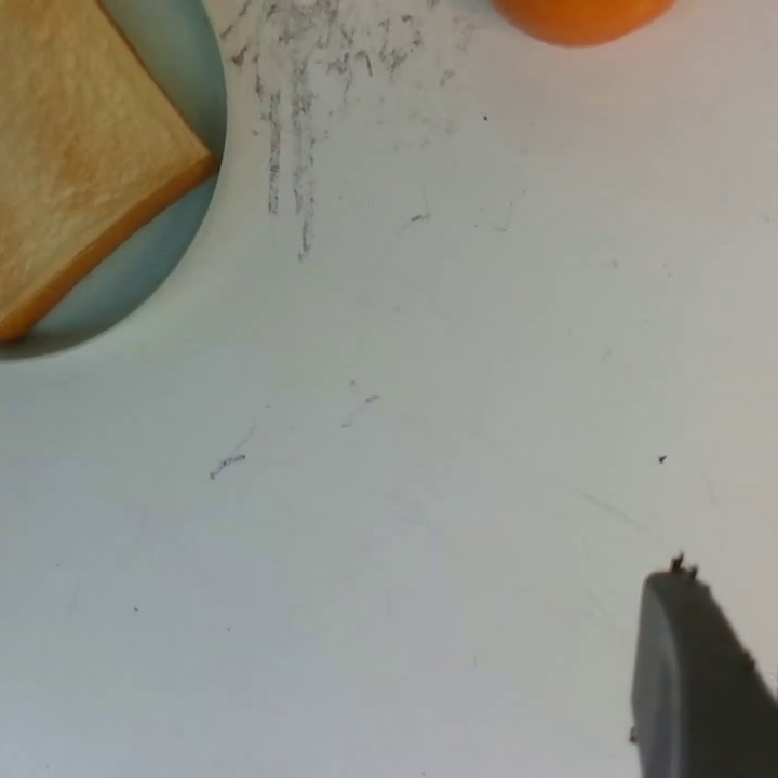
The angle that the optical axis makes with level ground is 78°.
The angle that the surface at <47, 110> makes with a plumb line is 88°.
